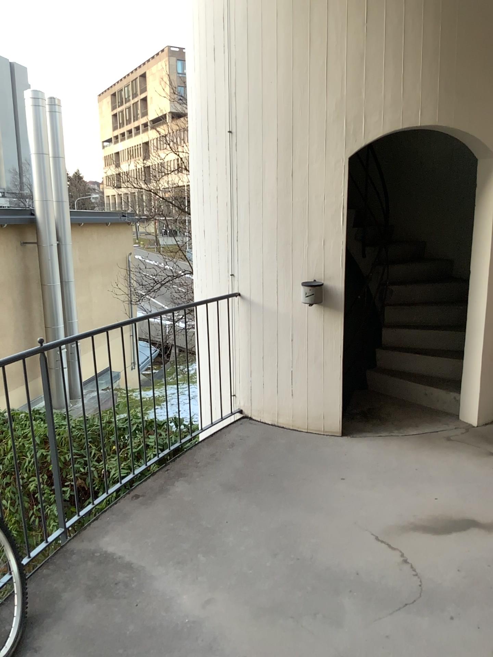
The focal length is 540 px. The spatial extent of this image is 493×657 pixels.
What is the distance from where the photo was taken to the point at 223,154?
4188 millimetres

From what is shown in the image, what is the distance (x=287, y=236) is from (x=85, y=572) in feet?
8.19

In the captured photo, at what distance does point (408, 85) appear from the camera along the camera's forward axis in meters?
3.56

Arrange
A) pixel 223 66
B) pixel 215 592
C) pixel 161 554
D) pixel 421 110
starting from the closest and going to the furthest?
pixel 215 592, pixel 161 554, pixel 421 110, pixel 223 66

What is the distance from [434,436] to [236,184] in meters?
2.38

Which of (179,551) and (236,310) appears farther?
(236,310)

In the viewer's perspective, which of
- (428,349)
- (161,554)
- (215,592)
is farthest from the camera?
(428,349)

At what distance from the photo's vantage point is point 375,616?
222 centimetres

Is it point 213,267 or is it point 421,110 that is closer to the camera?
point 421,110

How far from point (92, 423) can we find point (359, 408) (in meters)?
2.44

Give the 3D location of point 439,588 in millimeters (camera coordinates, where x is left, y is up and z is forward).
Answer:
(-847, -1166, 2381)

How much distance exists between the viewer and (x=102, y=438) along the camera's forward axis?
309 centimetres

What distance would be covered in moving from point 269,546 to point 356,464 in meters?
1.09

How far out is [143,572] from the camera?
249cm

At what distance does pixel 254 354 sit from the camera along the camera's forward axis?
13.9 ft

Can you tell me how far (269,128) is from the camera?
12.6 feet

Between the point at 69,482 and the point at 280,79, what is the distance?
2.90 metres

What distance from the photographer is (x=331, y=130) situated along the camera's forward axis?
12.0ft

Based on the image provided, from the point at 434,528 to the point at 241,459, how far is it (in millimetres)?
1304

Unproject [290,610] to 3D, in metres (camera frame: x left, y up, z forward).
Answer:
(-0.18, -1.19, 2.24)

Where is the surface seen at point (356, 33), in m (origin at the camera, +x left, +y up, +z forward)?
(-0.72, 1.87, 3.53)

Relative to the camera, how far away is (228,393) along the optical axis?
4648 mm

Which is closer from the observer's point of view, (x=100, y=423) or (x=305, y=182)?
(x=100, y=423)
